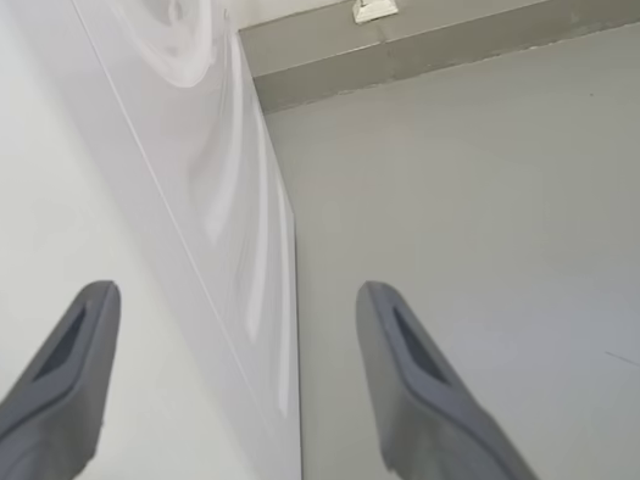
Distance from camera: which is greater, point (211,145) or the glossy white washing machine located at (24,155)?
I think point (211,145).
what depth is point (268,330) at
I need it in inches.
It's roughly 19.9 inches from the lens.
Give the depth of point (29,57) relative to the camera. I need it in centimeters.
Estimated at 19.7 centimeters.
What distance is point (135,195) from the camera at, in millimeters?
Roughly 267 millimeters.
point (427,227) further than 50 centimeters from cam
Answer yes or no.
yes
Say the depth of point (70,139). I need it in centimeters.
21.8 centimeters, roughly.
